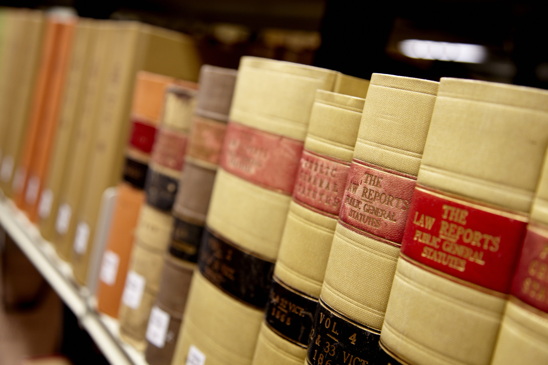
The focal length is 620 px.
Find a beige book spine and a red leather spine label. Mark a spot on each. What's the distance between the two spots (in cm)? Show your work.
Beige book spine: pixel (83, 140), depth ~ 66.7 cm
Red leather spine label: pixel (463, 238), depth ~ 33.8 cm
Offset in the image plane ~ 31.5 cm
Depth offset = 66.7 - 33.8 = 32.9 cm
Straight-line distance = sqrt(offset in the image plane**2 + depth offset**2) = sqrt(31.5**2 + 32.9**2) = 45.5 cm
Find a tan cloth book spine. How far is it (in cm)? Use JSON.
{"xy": [117, 114], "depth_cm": 61.5}
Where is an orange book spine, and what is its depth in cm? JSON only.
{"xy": [48, 120], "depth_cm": 74.2}
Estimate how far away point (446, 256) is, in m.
0.342
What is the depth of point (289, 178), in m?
0.423
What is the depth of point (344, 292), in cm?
37.8
